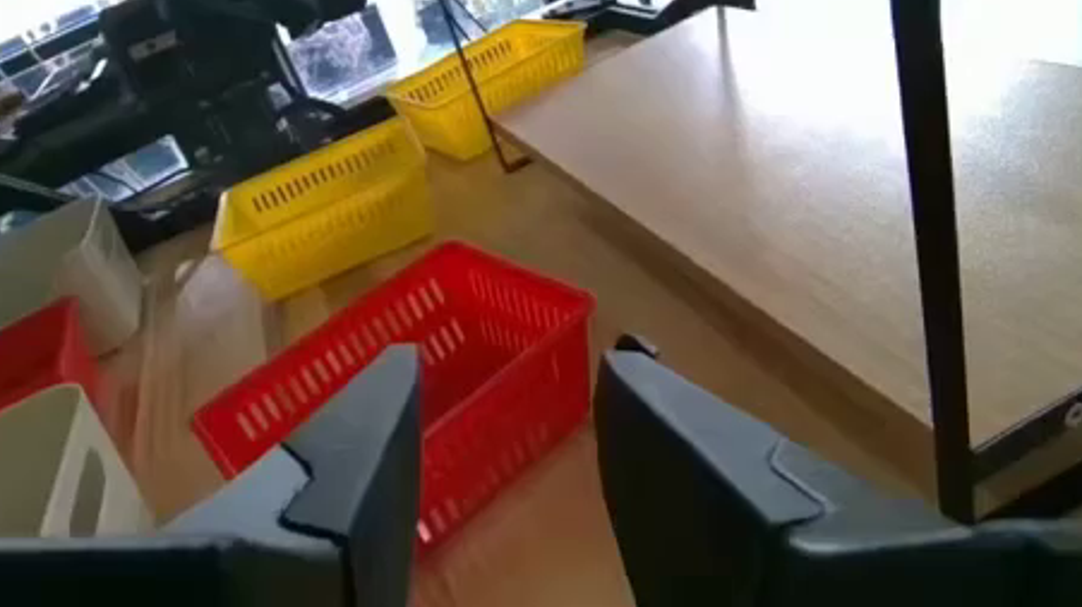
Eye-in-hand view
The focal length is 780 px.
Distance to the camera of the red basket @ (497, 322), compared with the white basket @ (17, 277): closer.
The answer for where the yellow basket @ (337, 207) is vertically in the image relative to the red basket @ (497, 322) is up.
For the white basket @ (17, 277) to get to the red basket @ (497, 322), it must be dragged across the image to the right.
